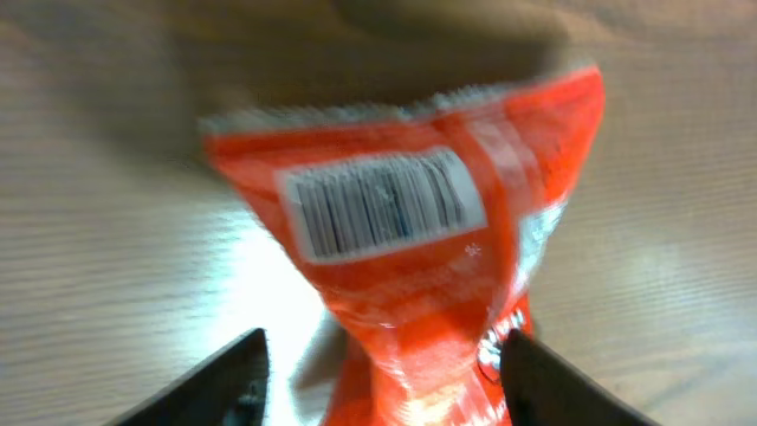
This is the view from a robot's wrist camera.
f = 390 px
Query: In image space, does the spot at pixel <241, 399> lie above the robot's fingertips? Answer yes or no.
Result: No.
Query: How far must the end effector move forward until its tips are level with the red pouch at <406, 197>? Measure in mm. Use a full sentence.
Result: The along-axis distance from the fingertips to the red pouch at <406, 197> works out to 17 mm.
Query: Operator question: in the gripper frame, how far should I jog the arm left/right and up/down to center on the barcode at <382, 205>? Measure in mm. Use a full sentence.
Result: In the gripper's frame, pointing the fingers straight at the barcode at <382, 205> calls for a shift of 1 mm to the right and 33 mm up.
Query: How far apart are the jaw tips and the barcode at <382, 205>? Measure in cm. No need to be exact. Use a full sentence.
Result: The straight-line distance between the gripper tips and the barcode at <382, 205> is 4 cm.
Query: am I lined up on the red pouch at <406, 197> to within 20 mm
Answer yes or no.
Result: No
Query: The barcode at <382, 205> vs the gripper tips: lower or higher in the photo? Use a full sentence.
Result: In the photo, the barcode at <382, 205> appears higher than the gripper tips.
